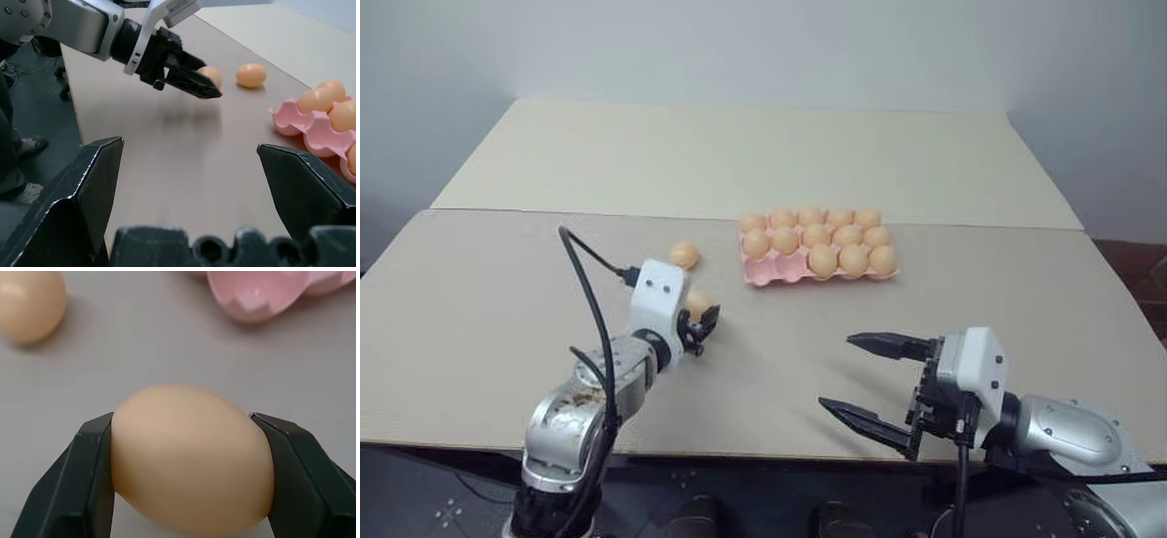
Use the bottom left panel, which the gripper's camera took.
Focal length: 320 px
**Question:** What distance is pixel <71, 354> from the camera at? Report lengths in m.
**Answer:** 0.164 metres

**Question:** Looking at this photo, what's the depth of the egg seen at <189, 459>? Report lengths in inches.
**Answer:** 3.0 inches

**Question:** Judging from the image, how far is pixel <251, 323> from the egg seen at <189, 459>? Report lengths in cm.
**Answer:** 13.2 centimetres

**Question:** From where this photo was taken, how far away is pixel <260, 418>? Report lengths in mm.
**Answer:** 94 millimetres

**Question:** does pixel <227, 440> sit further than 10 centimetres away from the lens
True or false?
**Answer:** false

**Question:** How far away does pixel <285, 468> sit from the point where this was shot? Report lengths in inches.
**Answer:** 3.0 inches

